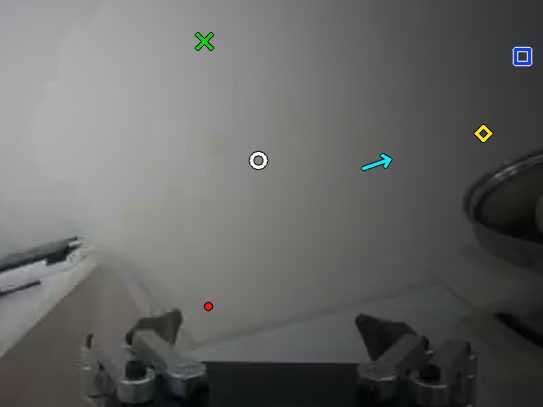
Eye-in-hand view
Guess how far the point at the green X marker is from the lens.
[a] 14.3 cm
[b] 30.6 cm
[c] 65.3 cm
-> [c] 65.3 cm
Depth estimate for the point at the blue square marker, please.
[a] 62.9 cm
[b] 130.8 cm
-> [a] 62.9 cm
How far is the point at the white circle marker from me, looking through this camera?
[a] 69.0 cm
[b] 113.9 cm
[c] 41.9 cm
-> [a] 69.0 cm
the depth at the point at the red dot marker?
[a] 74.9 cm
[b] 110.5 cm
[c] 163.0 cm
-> [a] 74.9 cm
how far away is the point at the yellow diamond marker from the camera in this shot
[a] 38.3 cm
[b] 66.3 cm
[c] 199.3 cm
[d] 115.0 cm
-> [b] 66.3 cm
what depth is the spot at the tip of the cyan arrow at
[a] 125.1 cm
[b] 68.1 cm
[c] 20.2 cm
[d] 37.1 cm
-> [b] 68.1 cm
